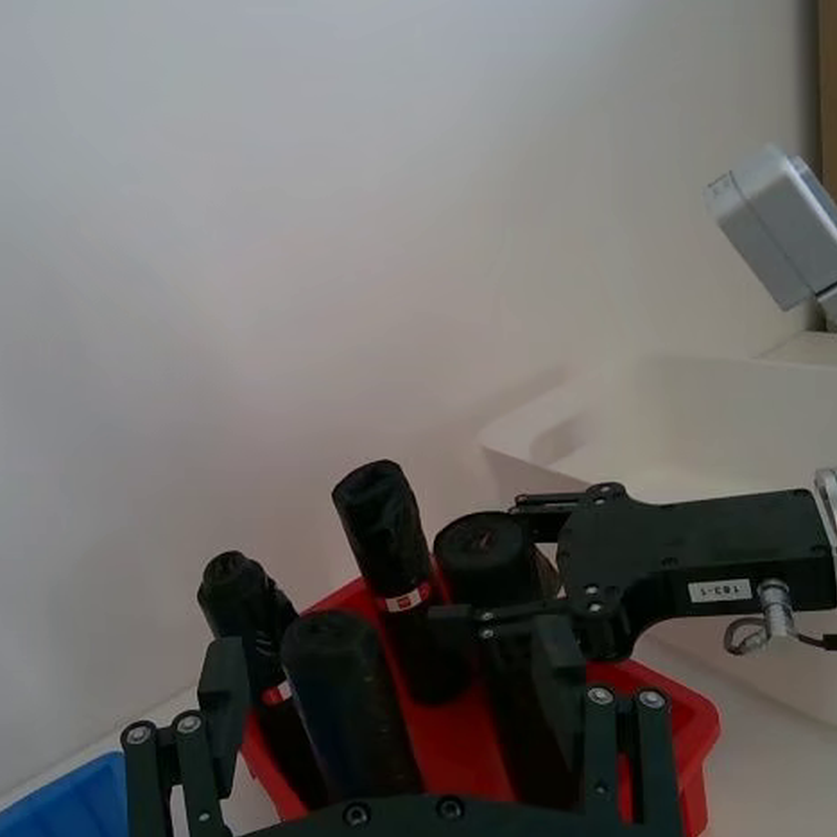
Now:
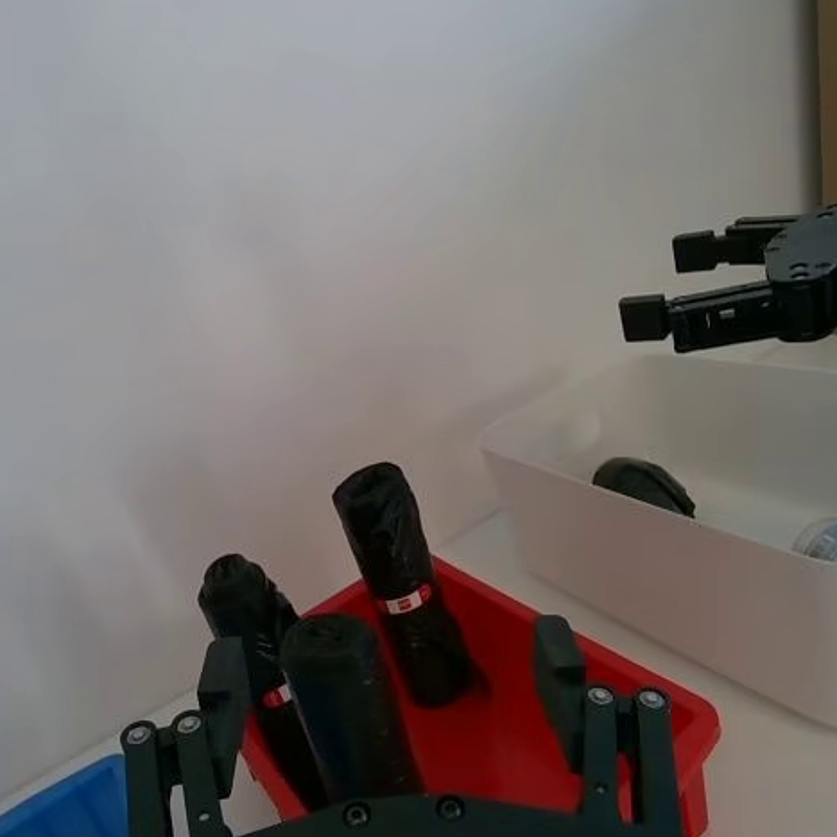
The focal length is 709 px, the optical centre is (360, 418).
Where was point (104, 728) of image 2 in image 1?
[104, 726]
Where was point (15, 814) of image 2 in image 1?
[13, 812]
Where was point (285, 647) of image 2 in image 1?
[286, 644]
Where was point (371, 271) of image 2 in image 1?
[372, 268]
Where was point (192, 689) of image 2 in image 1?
[192, 687]
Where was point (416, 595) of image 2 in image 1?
[416, 593]
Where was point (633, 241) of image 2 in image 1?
[635, 238]
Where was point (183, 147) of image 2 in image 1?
[183, 143]
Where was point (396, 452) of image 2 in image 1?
[396, 450]
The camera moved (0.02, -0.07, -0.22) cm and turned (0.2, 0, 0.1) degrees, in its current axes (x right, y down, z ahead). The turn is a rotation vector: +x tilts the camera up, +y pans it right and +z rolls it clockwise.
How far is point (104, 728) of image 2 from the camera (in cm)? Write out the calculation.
Same point in image 1: (104, 726)
Lens distortion: small
Corrected for the turn = (104, 726) rotated by (-0.2, 0, -0.1) degrees = (104, 729)
Shift in y = 729 − 728 = 1 px, too small to triangulate
Estimated depth ≈ 51.4 cm
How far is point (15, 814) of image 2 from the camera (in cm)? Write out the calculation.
Same point in image 1: (13, 812)
Lens distortion: small
Corrected for the turn = (13, 812) rotated by (-0.2, 0, -0.1) degrees = (13, 816)
Shift in x = 13 − 15 = -2 px, too small to triangulate
Estimated depth ≈ 37.1 cm
